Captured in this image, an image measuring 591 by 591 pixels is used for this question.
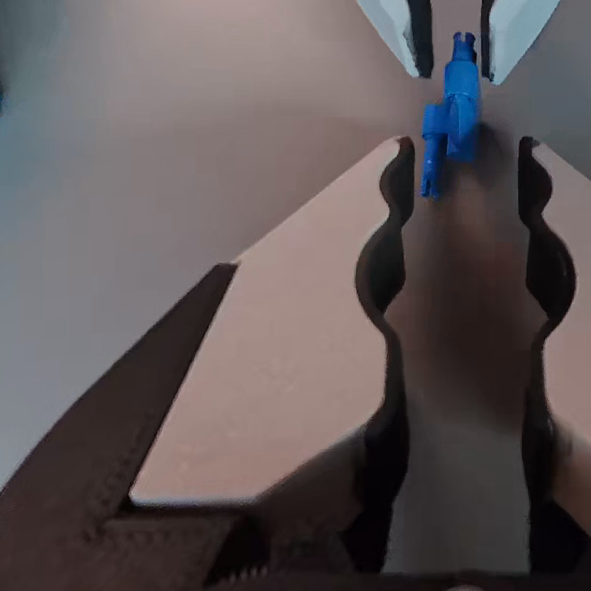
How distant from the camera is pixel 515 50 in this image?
0.389 feet

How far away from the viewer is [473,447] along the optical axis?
0.473ft

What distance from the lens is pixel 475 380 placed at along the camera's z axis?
146 mm

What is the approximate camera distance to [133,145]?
0.607 feet

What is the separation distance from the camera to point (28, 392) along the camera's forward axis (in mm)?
182

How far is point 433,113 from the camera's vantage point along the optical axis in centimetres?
15.1

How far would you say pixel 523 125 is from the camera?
0.150 m
